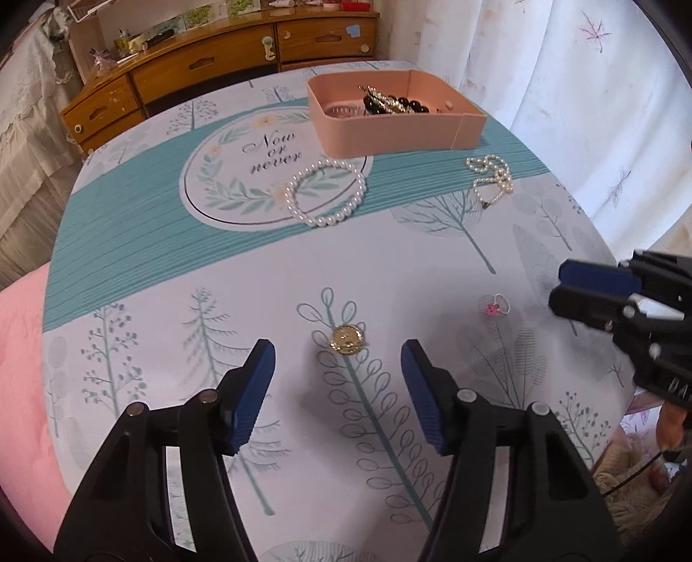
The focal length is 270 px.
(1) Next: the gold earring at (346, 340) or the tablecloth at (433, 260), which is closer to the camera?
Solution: The gold earring, it seems.
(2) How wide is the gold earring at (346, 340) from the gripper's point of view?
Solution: I'd say 0.9 inches.
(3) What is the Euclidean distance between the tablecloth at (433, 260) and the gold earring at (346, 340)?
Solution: Just about 3.5 inches.
